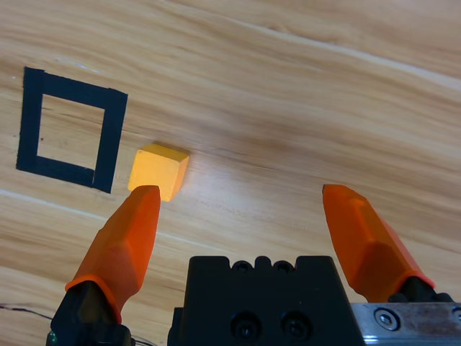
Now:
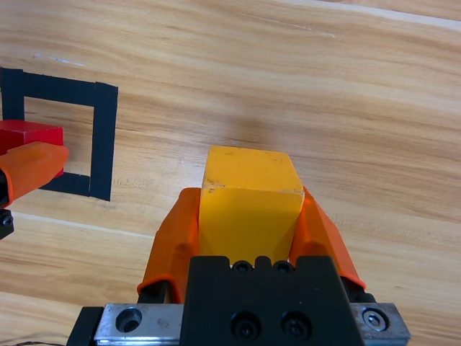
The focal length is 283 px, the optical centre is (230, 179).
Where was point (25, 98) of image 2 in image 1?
[44, 95]
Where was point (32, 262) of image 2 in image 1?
[33, 241]
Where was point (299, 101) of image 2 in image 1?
[285, 123]
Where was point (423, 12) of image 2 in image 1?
[396, 59]
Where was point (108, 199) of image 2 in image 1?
[109, 191]
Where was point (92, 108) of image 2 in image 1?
[103, 110]
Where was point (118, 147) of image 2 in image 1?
[122, 146]
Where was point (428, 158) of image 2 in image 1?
[392, 183]
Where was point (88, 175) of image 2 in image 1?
[93, 169]
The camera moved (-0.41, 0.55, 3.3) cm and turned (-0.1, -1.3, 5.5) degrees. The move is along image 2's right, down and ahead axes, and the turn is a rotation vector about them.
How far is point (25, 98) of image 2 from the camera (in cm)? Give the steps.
Match in image 1: (44, 95)
Lens distortion: small
Without the rotation = (44, 95) rotated by (0.1, 1.3, -5.5) degrees = (46, 113)
Shift in x = 46 - 25 = 21 px
Pixels from centre = 46 - 230 = -184 px
Depth = (focal length * move right - pixels from centre * move ahead) / shift = (283 * (-0.41) - (-184) * 3.3) / 21 = (-116.03 - (-607.2)) / 21 = 491.17 / 21 = 23.4 cm
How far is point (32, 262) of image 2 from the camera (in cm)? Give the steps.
Match in image 1: (33, 241)
Lens distortion: small
Without the rotation = (33, 241) rotated by (0.1, 1.3, -5.5) degrees = (49, 258)
Shift in x = 49 - 32 = 17 px
Pixels from centre = 49 - 230 = -181 px
Depth = (focal length * move right - pixels from centre * move ahead) / shift = (283 * (-0.41) - (-181) * 3.3) / 17 = (-116.03 - (-597.3)) / 17 = 481.27 / 17 = 28.3 cm
